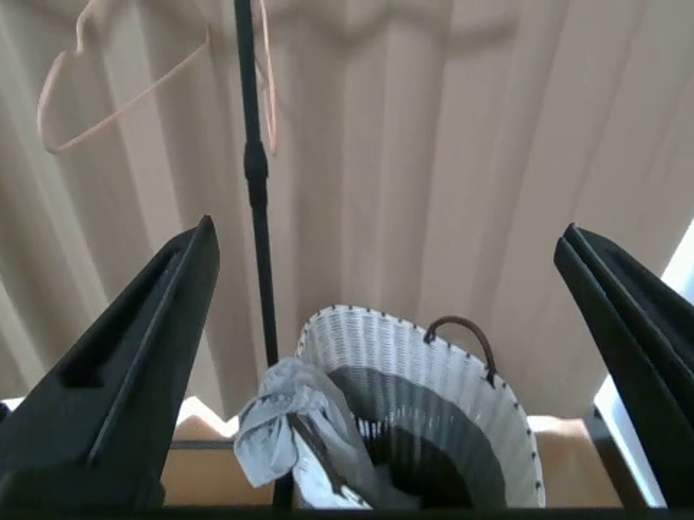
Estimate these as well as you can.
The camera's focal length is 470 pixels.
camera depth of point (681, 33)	28 inches
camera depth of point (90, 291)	39 inches
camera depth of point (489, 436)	33 inches
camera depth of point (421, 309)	40 inches
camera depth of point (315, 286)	40 inches
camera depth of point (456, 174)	33 inches
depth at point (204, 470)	45 inches
